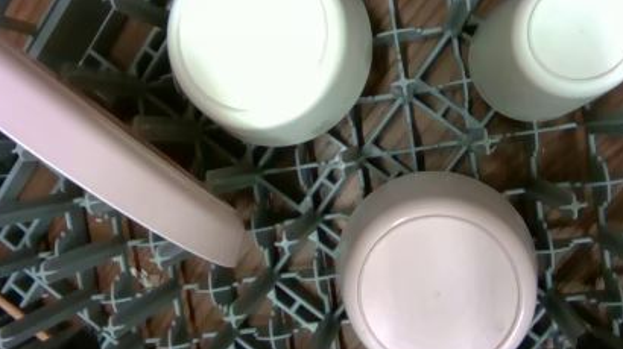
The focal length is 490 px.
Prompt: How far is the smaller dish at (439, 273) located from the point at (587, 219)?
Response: 13.7 cm.

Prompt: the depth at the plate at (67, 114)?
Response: 17.7 cm.

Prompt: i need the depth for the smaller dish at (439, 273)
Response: 24.1 cm.

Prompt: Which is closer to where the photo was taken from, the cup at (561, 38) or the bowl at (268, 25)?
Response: The cup.

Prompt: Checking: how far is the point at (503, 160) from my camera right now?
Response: 32.1 cm.

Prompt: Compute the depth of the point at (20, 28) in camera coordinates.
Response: 33.8 cm.

